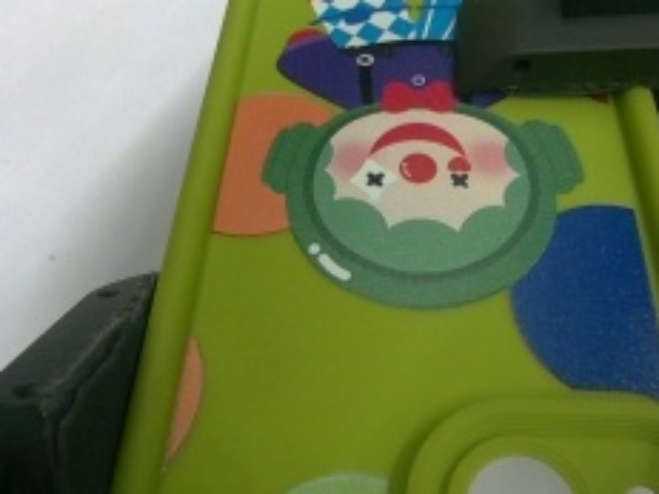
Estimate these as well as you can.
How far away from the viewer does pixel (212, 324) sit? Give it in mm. I'd estimate 79 millimeters.
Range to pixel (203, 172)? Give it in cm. That's 9 centimeters.
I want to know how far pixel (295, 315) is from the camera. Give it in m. About 0.08 meters.
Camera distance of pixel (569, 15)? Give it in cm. I'd estimate 9 centimeters.
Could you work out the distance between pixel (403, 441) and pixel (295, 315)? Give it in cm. My estimate is 2 centimeters.
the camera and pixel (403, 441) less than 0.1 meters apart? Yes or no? yes
